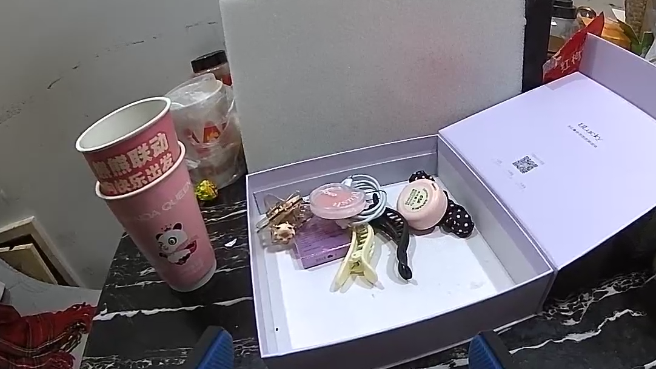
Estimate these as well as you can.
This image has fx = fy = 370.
(1) Teleop here, how wide is the pink compact near (x=421, y=202) so I can set the jaws?
(A) 6.8 cm (B) 3.1 cm (C) 4.6 cm
Solution: C
(2) distance from camera to the purple case?
(A) 74.4 cm (B) 35.2 cm
Solution: B
